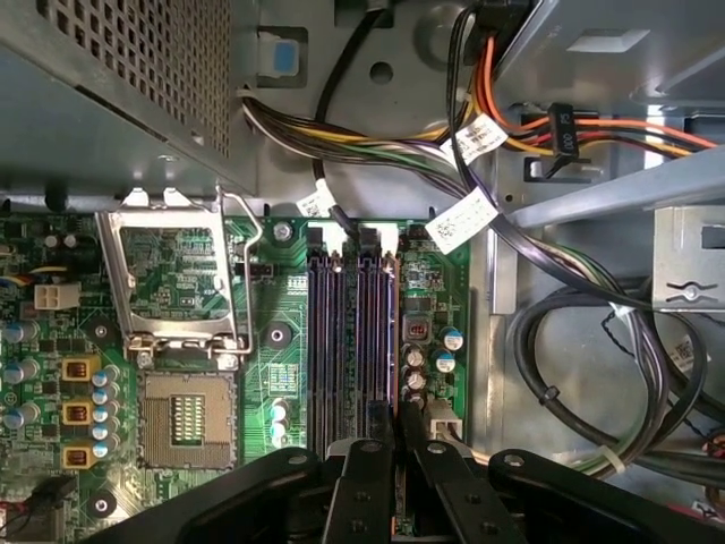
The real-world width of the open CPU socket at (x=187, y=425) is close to 4.0 centimeters.
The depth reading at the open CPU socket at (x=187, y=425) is 19.0 centimeters.
